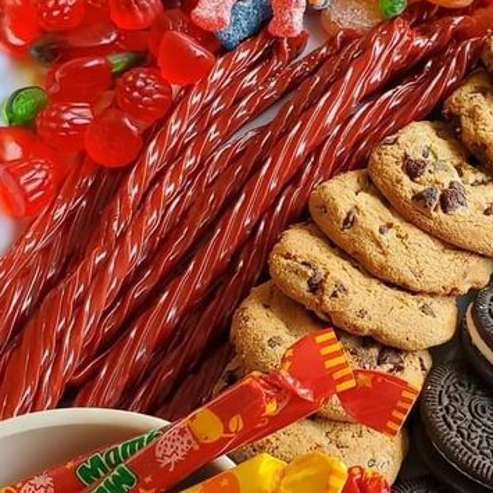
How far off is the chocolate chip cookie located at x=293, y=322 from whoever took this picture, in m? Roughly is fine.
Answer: 0.43 m.
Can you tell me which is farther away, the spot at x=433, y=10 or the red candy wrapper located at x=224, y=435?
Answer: The spot at x=433, y=10.
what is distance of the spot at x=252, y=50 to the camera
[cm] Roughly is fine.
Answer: 50 cm.
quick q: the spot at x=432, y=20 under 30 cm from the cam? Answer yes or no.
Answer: No.
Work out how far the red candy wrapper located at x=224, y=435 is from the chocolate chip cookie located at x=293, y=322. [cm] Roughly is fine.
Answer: 8 cm.
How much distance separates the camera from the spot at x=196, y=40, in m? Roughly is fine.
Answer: 0.49 m.
